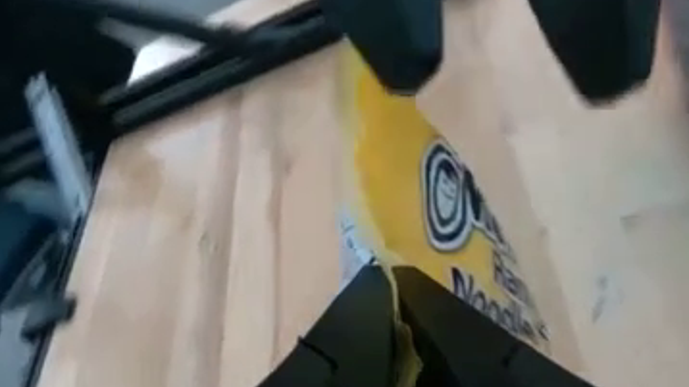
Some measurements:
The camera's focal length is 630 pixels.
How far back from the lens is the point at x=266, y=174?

55.5 centimetres

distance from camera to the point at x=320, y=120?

56.8 centimetres

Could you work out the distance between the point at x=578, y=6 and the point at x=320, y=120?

46.1 centimetres

